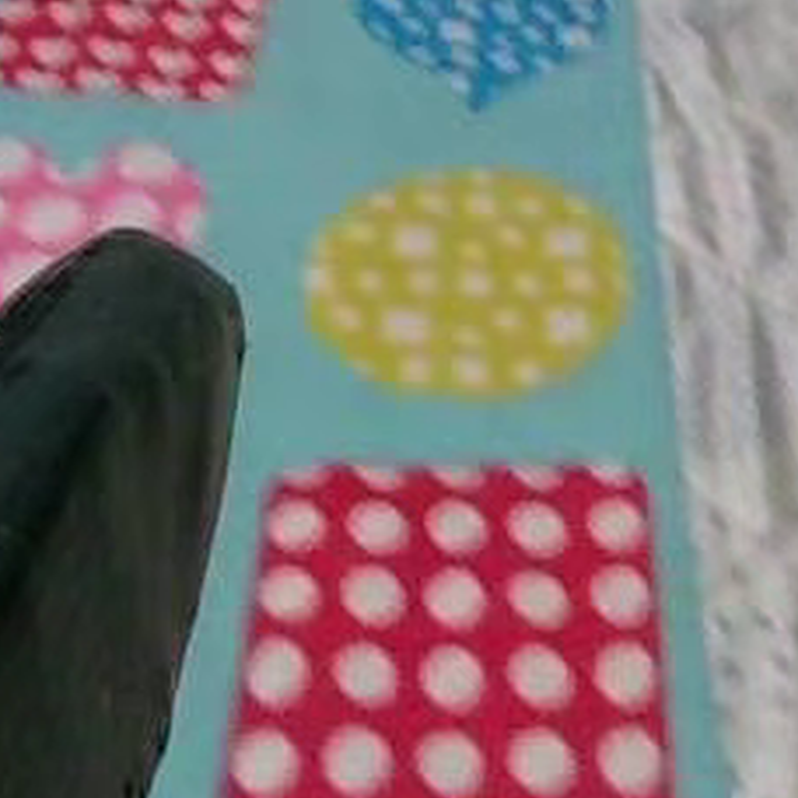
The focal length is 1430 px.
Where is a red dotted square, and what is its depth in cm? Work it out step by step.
Location: (449, 691)
Edges: (246, 661), (663, 661)
Size in the image = 663 − 246 = 417 px
True size ≈ 13.2 cm
Distance = focal length × true size / size in the image = 1430 × 13.2 / 417 = 45.3 cm
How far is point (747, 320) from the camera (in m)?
0.583
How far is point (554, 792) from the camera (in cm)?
42.4
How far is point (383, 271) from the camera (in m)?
0.587
